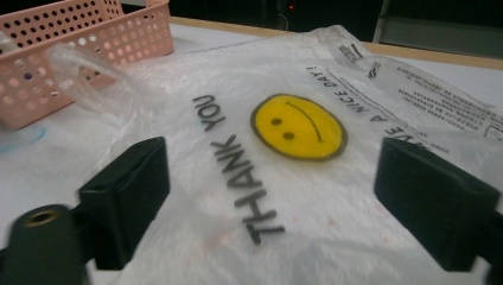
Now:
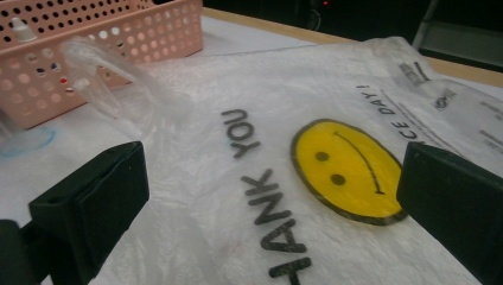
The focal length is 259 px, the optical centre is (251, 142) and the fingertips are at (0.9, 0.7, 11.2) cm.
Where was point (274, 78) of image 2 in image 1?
[236, 68]
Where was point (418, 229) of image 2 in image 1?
[348, 161]
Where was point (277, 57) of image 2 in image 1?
[237, 50]
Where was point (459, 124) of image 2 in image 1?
[385, 87]
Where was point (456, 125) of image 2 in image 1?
[383, 89]
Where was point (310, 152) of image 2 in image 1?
[266, 119]
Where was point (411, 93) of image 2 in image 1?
[350, 69]
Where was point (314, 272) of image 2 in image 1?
[269, 198]
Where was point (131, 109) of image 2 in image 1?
[112, 105]
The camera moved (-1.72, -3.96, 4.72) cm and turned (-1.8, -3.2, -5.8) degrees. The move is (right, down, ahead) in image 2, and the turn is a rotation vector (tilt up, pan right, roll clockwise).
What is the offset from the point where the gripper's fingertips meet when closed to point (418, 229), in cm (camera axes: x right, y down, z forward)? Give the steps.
In image 1: (348, 161)
Lens distortion: small
With the camera's turn undone = (348, 161) rotated by (1.8, 3.2, 5.8) degrees = (363, 164)
Disparity in y = 164 - 229 = -65 px
Pixels from centre = 164 - 142 = 22 px
Depth = (focal length · move down - pixels from centre · move ahead) / disparity = (259 · (-3.96) - 22 · 4.72) / (-65) = (-1025.64 - 103.84) / (-65) = -1129.48 / (-65) = 17.4 cm
Right of the camera ≈ 11.4 cm
Down from the camera ≈ 5.9 cm
From the fingertips = (right, down, depth) - fingertips = (11.4, 5.9, 17.4) - (0.9, 0.7, 11.2) = (10.5, 5.2, 6.2) cm
Is that point where the fingertips would close? no
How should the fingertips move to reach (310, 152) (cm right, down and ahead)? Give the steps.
In image 1: (266, 119)
Lens distortion: small
With the camera's turn undone = (266, 119) rotated by (1.8, 3.2, 5.8) degrees = (283, 113)
Disparity in y = 113 - 152 = -39 px
Pixels from centre = 113 - 142 = -29 px
Depth = (focal length · move down - pixels from centre · move ahead) / disparity = (259 · (-3.96) - (-29) · 4.72) / (-39) = (-1025.64 - (-136.88)) / (-39) = -888.76 / (-39) = 22.8 cm
Right of the camera = (x - centre x) · depth / focal length = (310 - 251) · 22.8 / 259 = 5.2 cm
Down from the camera = (y - centre y) · depth / focal length = (152 - 142) · 22.8 / 259 = 0.9 cm
From the fingertips = (right, down, depth) - fingertips = (5.2, 0.9, 22.8) - (0.9, 0.7, 11.2) = (4.3, 0.2, 11.6) cm
Is that point where the fingertips would close? no
